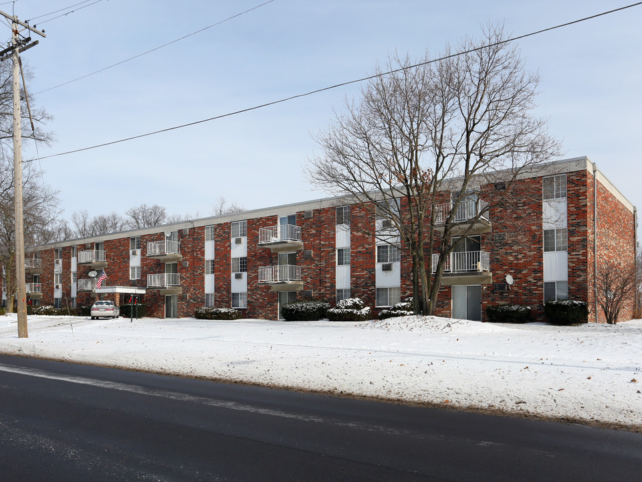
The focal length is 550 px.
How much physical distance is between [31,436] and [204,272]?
36279 mm

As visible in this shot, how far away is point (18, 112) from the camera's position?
68.3 feet

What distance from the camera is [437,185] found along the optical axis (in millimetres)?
24372

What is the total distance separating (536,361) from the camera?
12300 millimetres

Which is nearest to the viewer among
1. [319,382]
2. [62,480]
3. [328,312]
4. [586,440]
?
[62,480]

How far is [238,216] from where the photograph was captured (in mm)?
40780

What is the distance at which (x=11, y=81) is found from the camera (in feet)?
118

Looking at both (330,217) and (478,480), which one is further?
(330,217)

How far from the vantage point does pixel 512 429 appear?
7.22 m

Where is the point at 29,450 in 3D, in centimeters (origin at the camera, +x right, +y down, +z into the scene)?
(-317, 228, 597)

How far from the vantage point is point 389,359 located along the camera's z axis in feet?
43.2

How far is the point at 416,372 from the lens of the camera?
451 inches

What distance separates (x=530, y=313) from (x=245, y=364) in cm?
1867

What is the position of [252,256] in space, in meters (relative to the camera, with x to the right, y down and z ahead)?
(-4.95, 1.14, 39.79)

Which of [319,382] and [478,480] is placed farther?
[319,382]

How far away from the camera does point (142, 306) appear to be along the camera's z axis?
4520 cm

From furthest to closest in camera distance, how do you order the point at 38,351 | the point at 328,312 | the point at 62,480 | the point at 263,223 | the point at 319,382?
1. the point at 263,223
2. the point at 328,312
3. the point at 38,351
4. the point at 319,382
5. the point at 62,480

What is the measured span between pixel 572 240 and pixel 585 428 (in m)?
21.6

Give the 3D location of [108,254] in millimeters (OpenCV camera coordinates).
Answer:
(-19477, 1255, 50300)

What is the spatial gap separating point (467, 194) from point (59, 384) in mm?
17915

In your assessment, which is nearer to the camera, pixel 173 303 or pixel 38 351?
pixel 38 351

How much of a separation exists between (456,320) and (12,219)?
104 ft

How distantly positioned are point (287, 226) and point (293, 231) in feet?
1.80
